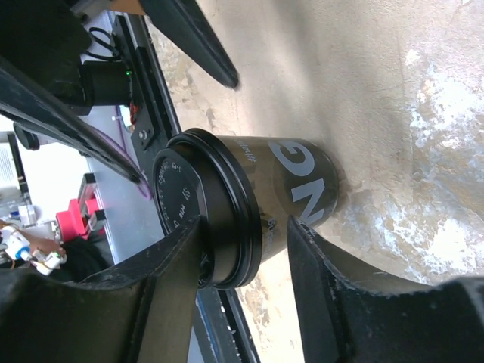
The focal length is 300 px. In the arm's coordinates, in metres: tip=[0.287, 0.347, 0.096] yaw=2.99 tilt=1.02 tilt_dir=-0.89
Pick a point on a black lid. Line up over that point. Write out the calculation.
Black lid: at (200, 179)
Spot straight below the gripper: (319, 198)
Error right in the image: about -0.003 m
Error up in the image: about 0.025 m
Image right, in the arm's axes = (cos(yaw), sin(yaw)) = (cos(2.99), sin(2.99)) = (-0.989, 0.151)
Image up, in the arm's axes = (-sin(yaw), cos(yaw)) = (-0.151, -0.989)
Move = error right * image right + error up * image up = -0.003 * (-0.989, 0.151) + 0.025 * (-0.151, -0.989) = (-0.001, -0.025) m
New position = tip + move = (0.287, 0.347) + (-0.001, -0.025) = (0.286, 0.322) m
Distance to move = sqrt((-0.001)^2 + (-0.025)^2) = 0.025 m
Lined up before moving (within 0.02 m)? 0.025 >= 0.02, so no
